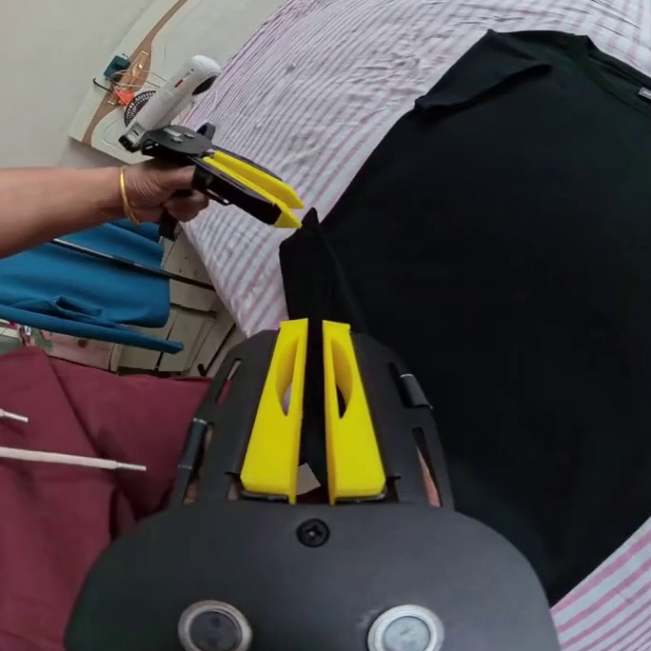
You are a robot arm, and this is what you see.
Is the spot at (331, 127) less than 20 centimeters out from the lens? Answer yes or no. No
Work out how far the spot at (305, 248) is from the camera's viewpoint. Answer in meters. ~0.339 meters
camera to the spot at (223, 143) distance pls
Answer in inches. ~25.4 inches
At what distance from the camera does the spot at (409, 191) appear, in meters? ~0.264 meters
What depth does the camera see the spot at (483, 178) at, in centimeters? ~21.5 centimeters
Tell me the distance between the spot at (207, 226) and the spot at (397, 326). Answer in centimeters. ~52.2 centimeters
